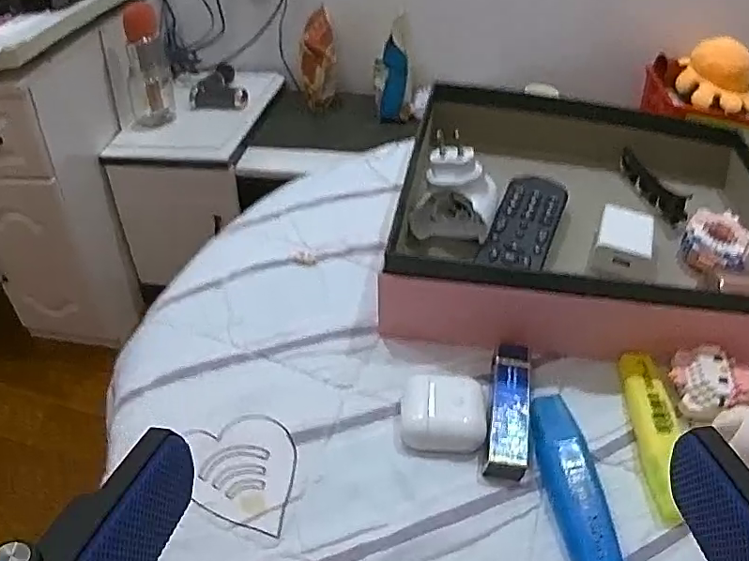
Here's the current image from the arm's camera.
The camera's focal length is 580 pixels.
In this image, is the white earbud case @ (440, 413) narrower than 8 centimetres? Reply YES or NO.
YES.

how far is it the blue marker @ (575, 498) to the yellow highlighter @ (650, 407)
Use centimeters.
7.2

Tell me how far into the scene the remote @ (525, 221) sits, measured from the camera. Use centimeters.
38.5

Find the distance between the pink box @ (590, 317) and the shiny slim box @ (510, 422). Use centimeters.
7.5

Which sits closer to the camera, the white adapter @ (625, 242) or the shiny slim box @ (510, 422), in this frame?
shiny slim box

